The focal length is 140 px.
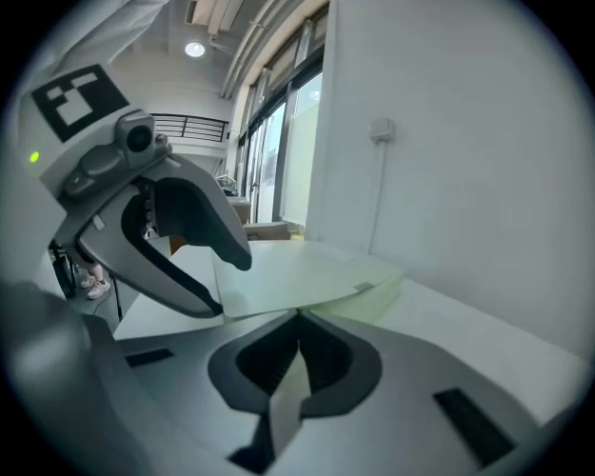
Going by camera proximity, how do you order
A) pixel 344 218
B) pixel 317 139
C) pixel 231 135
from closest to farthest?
pixel 344 218, pixel 317 139, pixel 231 135

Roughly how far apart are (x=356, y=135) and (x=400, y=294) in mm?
619

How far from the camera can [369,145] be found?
1.542 feet

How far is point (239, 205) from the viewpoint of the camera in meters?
0.84

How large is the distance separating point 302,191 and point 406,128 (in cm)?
113.0

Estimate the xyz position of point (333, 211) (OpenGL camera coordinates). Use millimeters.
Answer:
(168, 122, -646)

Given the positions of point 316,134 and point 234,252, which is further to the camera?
point 316,134

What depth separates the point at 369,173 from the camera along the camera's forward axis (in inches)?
19.17

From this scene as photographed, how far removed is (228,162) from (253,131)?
1386mm

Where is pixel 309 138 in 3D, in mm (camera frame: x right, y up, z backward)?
(118, 1000, -1263)

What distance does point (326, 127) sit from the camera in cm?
62.0

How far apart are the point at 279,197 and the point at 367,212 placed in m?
1.36

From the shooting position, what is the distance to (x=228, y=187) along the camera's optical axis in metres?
2.77

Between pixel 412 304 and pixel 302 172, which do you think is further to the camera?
pixel 302 172

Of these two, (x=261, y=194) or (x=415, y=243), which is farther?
(x=261, y=194)

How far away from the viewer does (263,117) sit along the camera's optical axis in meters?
2.14

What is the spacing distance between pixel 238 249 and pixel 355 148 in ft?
2.09

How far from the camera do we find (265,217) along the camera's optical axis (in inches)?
84.66

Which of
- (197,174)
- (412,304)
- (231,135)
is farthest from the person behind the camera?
(231,135)

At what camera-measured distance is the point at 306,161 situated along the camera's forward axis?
133.8 cm

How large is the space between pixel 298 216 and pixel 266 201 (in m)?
0.84

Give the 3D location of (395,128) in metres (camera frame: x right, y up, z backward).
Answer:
(0.350, 0.395, -0.376)

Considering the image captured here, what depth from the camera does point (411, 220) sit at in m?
0.38
